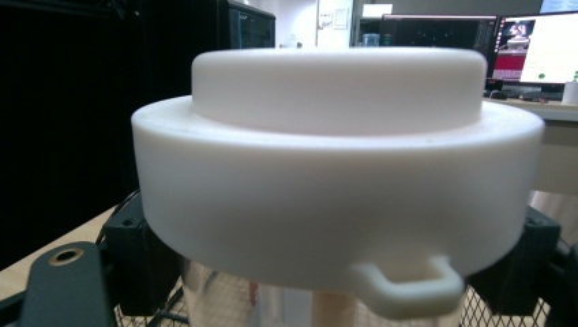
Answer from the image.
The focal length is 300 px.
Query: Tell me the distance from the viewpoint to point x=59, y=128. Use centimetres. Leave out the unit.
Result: 110.1
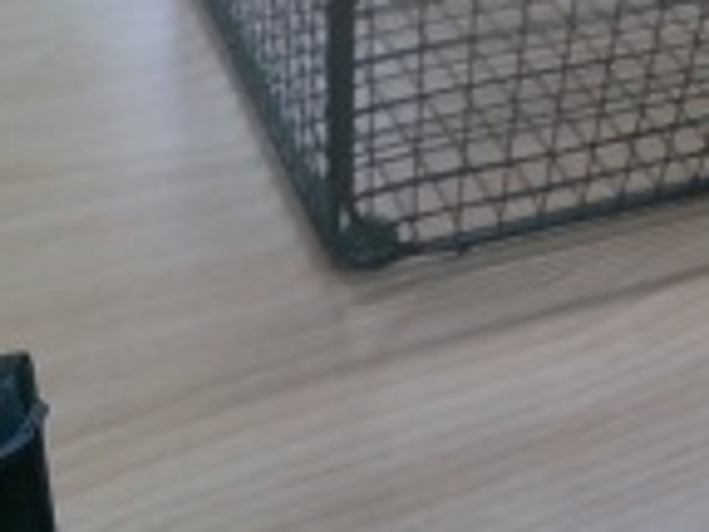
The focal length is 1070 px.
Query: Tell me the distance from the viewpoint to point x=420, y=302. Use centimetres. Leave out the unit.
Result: 29.6
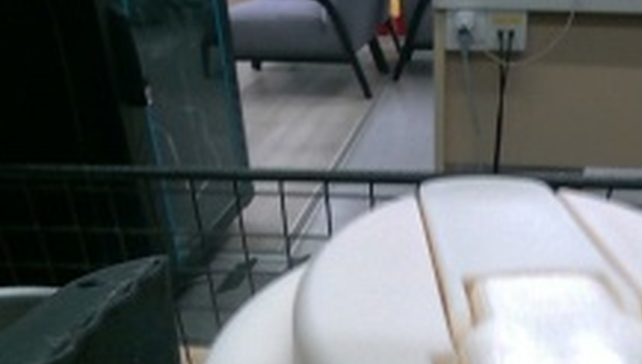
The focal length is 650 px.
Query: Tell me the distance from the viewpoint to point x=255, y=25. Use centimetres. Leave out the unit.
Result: 300.0
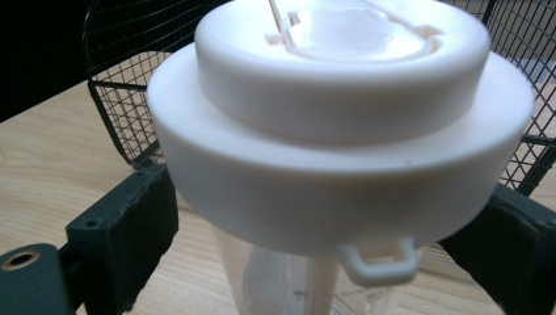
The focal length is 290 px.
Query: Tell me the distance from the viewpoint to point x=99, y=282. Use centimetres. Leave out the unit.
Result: 6.1
